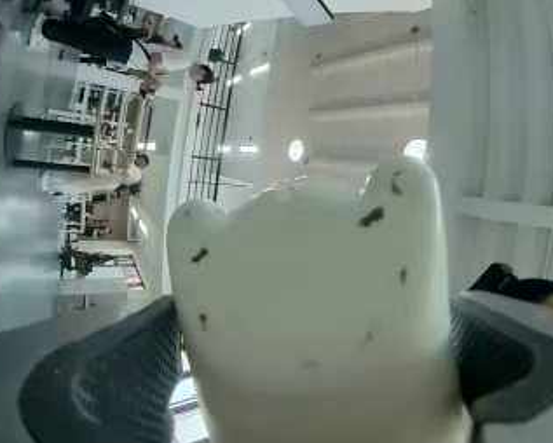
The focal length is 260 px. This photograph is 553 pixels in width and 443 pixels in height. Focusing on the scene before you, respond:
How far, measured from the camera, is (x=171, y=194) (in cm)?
595.7

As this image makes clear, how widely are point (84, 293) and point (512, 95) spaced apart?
7566mm

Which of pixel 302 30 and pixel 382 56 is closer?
pixel 382 56

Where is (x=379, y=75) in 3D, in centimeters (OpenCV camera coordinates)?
(250.4, -354.6, 548.9)

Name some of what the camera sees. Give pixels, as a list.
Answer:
- speckled soap dish [309, 276]

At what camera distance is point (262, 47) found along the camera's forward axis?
737.0 centimetres

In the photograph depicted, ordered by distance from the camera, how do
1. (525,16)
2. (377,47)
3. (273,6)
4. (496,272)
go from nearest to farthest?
(496,272), (525,16), (273,6), (377,47)

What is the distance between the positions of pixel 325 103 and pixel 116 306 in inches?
300.11

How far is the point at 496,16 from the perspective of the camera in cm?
107.2

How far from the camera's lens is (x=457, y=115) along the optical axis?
49.91 inches

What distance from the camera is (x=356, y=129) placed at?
6261 millimetres

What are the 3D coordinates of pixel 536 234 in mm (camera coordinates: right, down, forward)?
(1517, 157, 1148)

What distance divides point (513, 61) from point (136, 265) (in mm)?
8407

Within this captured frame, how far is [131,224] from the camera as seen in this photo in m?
7.318

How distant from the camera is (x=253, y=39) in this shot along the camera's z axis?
24.491 feet

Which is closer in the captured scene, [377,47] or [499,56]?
[499,56]

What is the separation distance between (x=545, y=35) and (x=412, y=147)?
3250 mm

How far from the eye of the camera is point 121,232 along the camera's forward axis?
7204 millimetres
